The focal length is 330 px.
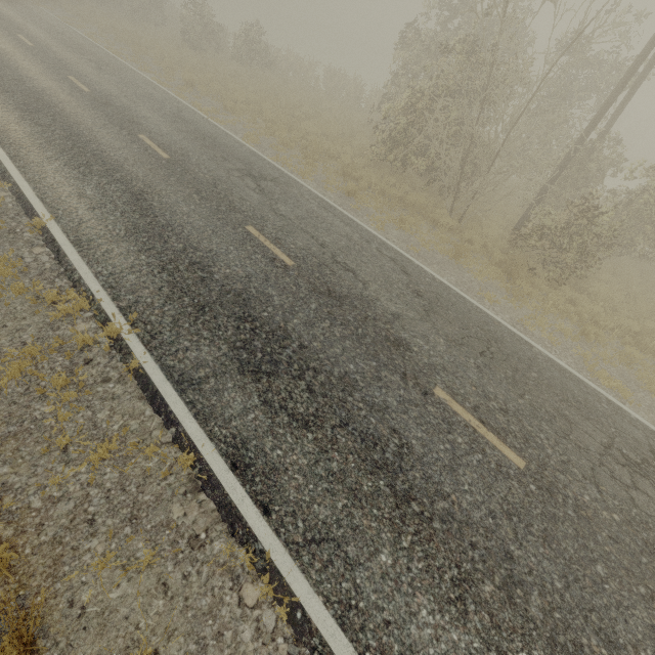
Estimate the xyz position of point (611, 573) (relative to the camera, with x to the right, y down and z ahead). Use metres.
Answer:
(3.78, 3.28, 4.36)

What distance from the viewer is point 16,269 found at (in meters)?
5.85

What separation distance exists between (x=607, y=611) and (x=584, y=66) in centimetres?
1953

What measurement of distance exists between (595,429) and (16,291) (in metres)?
10.6

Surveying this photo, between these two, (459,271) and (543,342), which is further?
(459,271)

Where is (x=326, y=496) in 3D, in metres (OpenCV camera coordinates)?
(-0.01, 2.19, 4.23)

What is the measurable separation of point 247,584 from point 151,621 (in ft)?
3.03

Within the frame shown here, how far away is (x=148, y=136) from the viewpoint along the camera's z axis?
10.6m

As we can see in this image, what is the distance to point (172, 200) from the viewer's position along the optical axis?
8.23 m

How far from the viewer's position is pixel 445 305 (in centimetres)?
802

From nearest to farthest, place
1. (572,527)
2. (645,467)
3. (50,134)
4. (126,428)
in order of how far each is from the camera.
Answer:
1. (126,428)
2. (572,527)
3. (645,467)
4. (50,134)

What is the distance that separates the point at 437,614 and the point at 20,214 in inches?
392

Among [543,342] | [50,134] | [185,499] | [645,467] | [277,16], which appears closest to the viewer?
[185,499]

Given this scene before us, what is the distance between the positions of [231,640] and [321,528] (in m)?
1.32

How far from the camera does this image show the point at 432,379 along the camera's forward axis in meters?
6.06

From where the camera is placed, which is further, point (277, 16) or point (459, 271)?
point (277, 16)

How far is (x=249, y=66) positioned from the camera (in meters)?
23.9

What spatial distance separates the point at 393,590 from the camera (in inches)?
146

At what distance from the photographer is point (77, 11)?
74.9 ft

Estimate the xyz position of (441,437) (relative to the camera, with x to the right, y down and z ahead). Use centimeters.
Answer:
(182, 175, 522)

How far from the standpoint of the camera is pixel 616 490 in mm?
5332

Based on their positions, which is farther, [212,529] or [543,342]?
[543,342]

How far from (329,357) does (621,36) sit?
61.8 ft
